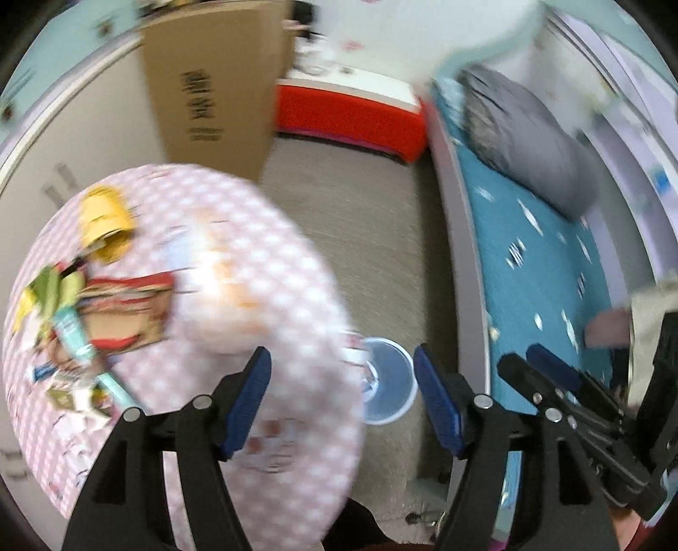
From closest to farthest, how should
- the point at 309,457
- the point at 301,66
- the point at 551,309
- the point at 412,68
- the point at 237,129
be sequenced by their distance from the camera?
1. the point at 309,457
2. the point at 551,309
3. the point at 237,129
4. the point at 301,66
5. the point at 412,68

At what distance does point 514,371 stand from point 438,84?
1550 millimetres

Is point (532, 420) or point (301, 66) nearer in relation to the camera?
point (532, 420)

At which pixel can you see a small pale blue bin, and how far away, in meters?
(388,382), 0.840 meters

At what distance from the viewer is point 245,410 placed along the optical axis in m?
0.081

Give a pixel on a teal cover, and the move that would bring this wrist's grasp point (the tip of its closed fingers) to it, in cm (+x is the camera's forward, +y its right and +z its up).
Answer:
(543,254), offset (69.1, 81.6, 15.1)

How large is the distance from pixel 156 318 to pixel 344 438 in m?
0.204

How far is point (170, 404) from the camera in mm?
190

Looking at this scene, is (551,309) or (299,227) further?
(299,227)

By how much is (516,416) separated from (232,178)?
347 mm

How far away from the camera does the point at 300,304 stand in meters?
0.254

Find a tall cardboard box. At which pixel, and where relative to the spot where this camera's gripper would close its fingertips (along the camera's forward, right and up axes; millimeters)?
(212, 85), offset (474, -435, 702)

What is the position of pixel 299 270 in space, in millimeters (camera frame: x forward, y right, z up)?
(266, -44, 14)

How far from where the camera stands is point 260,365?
103 millimetres

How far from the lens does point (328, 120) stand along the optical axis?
111.5 cm

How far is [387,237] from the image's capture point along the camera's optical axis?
1183mm

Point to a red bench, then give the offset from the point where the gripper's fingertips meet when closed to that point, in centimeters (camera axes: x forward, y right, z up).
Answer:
(352,119), offset (97.5, 5.2, 84.7)

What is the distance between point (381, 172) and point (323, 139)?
387mm

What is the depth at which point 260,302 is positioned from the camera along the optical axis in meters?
0.246

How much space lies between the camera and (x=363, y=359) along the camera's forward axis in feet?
0.814

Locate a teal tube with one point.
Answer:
(76, 339)

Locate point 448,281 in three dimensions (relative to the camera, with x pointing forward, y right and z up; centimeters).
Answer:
(117.1, 50.8, 1.2)

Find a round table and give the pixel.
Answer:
(276, 276)
